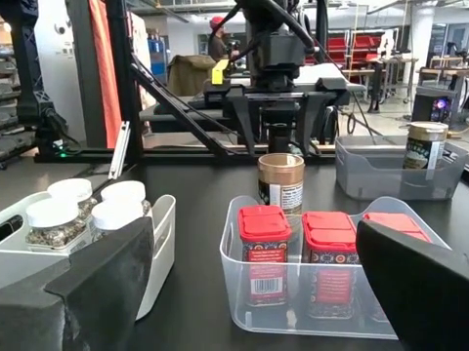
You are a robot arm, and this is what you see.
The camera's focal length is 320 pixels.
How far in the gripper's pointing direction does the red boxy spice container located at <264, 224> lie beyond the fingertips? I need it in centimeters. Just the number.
16.4
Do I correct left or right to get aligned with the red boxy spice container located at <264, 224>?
right
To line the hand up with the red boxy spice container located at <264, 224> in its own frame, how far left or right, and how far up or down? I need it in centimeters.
2.2 right, then 8.9 down
